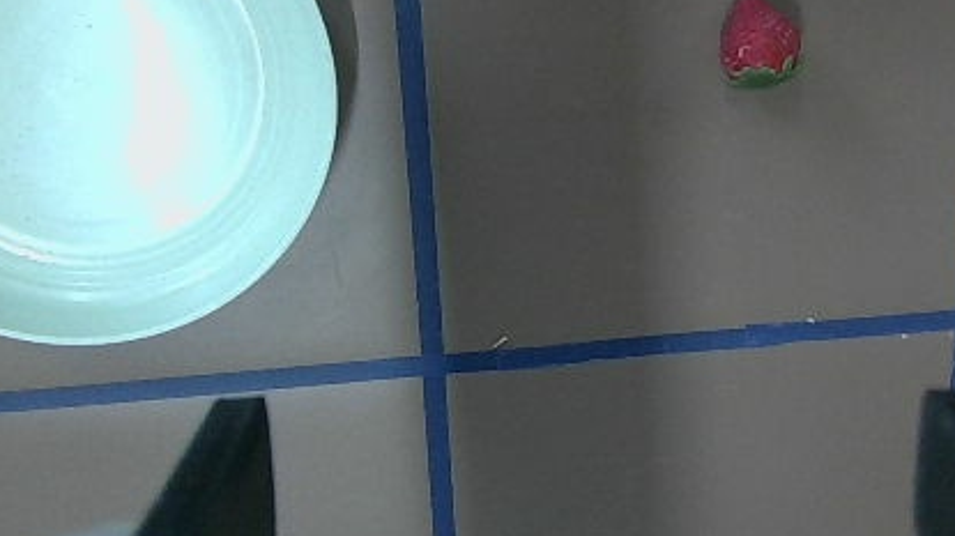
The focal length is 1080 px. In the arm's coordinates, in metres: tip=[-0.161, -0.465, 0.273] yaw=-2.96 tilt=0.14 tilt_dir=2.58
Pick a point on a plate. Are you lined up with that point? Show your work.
Plate: at (49, 60)
Spot straight below the gripper: (484, 45)
Offset right in the image ≈ -0.164 m
Offset up in the image ≈ 0.003 m
Image right, in the arm's axes = (cos(yaw), sin(yaw)) = (cos(-2.96), sin(-2.96)) = (-0.984, -0.181)
Image up, in the arm's axes = (-sin(yaw), cos(yaw)) = (0.181, -0.984)
Move = offset right · image right + offset up · image up = -0.164 · (-0.984, -0.181) + 0.003 · (0.181, -0.984) = (0.162, 0.027) m
Goal = tip + move = (-0.161, -0.465) + (0.162, 0.027) = (0.001, -0.438) m
Distance to move = √(0.162² + 0.027²) = 0.164 m
Lined up (within 0.02 m)? 0.164 ≥ 0.02, so no
